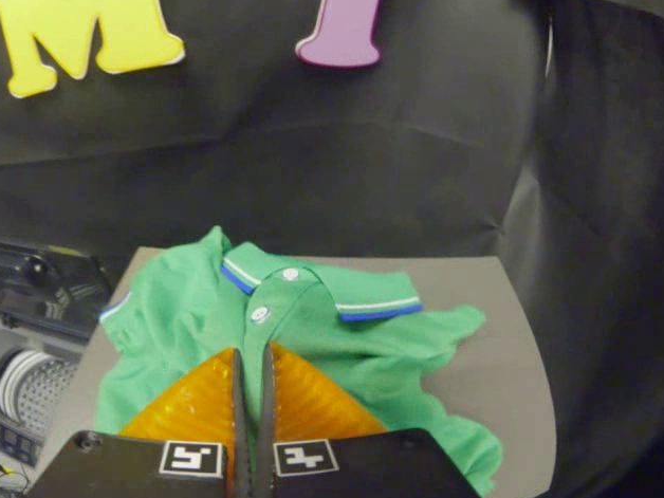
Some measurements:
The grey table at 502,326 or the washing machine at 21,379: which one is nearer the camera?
That would be the grey table.
